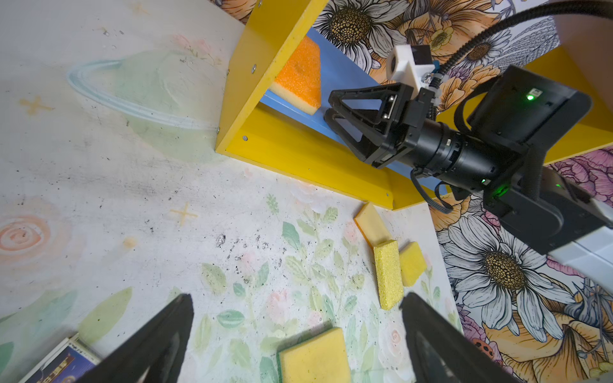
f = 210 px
distance from camera to point <350, 168> = 53.8 centimetres
point <309, 324> range from camera = 34.4 centimetres
point <531, 254> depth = 61.5 centimetres
point <455, 267> observed depth = 74.8 centimetres
distance camera to point <400, 348> = 45.1 centimetres
point <527, 54> depth estimate = 63.1 centimetres
